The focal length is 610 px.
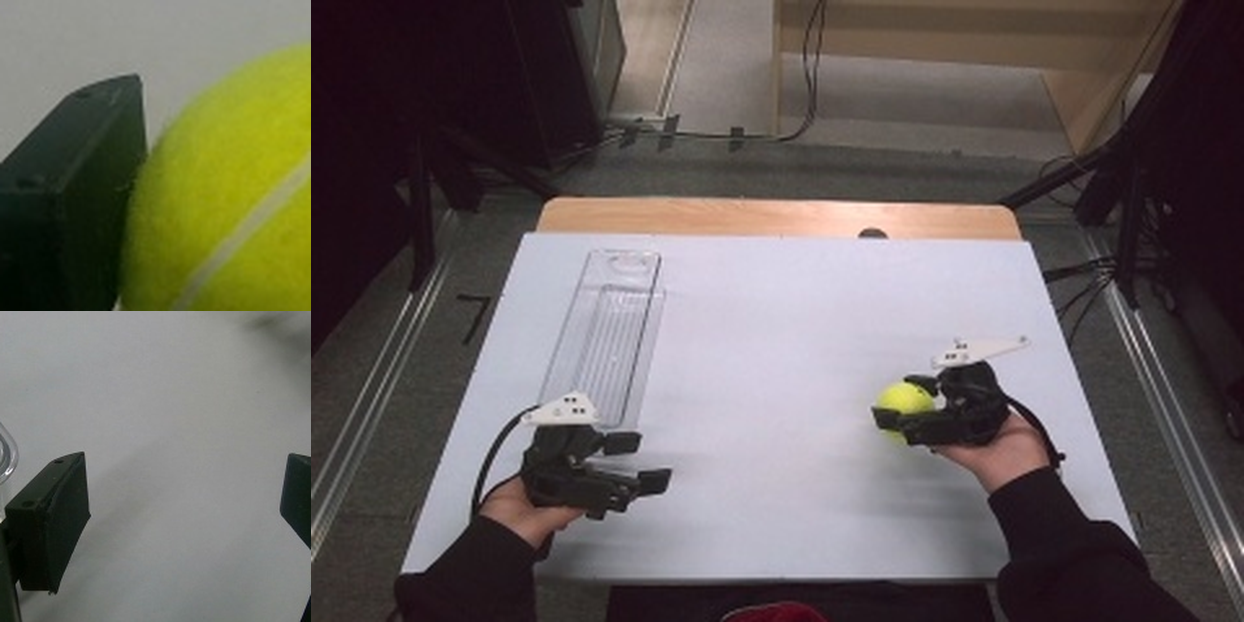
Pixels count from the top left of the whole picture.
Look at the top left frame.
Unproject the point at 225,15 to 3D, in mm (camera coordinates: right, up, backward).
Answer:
(24, 47, -203)

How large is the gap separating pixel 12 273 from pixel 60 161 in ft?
0.046

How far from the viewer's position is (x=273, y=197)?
6.8 centimetres

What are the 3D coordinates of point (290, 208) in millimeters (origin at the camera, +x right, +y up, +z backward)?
(15, -6, -66)

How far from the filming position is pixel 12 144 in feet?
0.709

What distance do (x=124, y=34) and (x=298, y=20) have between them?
0.061 metres

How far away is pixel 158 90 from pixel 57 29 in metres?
0.053

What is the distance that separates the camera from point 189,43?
0.669ft

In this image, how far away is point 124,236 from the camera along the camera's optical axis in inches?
3.51

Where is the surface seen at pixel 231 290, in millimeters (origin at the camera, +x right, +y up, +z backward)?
(9, -15, -68)

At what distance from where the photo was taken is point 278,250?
2.59 inches

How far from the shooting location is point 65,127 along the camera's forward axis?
88 millimetres

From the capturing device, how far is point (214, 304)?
6.9 cm

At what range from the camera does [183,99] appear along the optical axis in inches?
7.70

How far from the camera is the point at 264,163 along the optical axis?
0.070 meters

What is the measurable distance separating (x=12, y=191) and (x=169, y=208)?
0.059ft

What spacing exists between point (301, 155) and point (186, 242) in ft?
0.056
